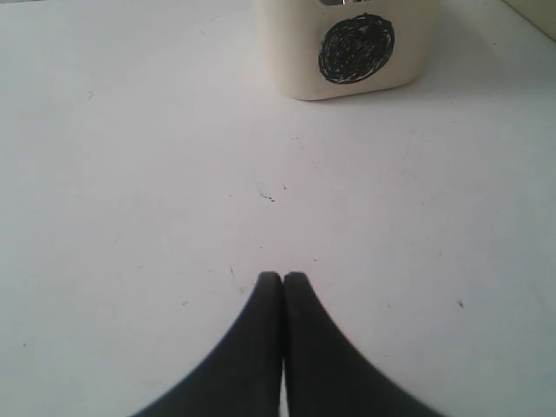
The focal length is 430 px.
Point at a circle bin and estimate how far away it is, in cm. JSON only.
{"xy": [347, 48], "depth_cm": 35.4}
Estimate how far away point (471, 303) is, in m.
0.24
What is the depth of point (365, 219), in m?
0.29
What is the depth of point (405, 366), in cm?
21.8
